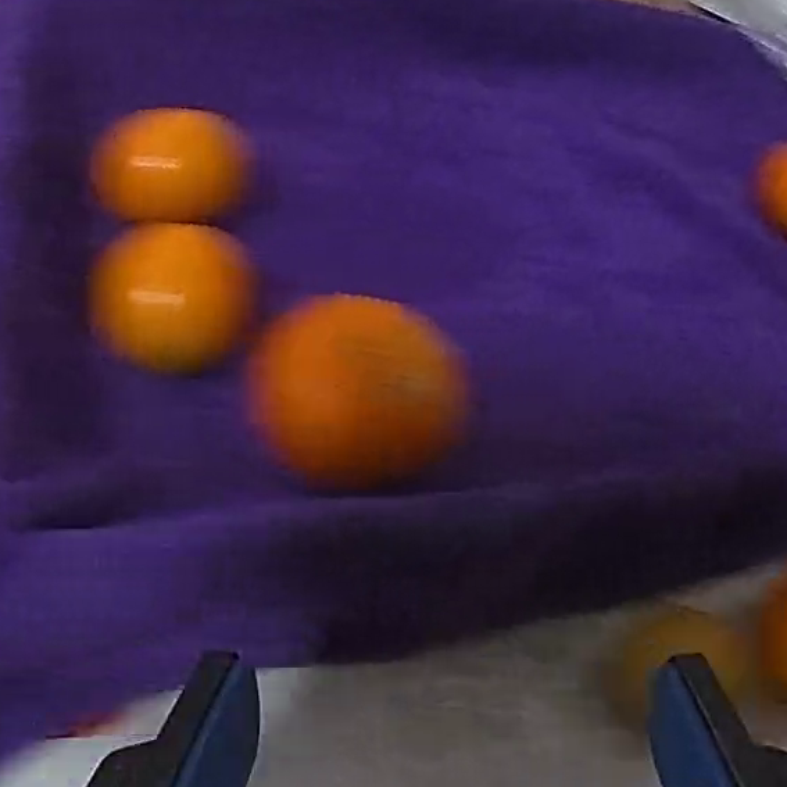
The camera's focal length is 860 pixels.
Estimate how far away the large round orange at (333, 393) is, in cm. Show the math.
True span ~ 4.5 cm
Opposite edges: (250, 393), (468, 393)
Span in the image = 468 - 250 = 218 px
Depth = focal length * true span / span in the image = 860 * 4.5 / 218 = 17.8 cm
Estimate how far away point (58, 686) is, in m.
0.133
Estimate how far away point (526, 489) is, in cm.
15.8
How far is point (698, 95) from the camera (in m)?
0.315
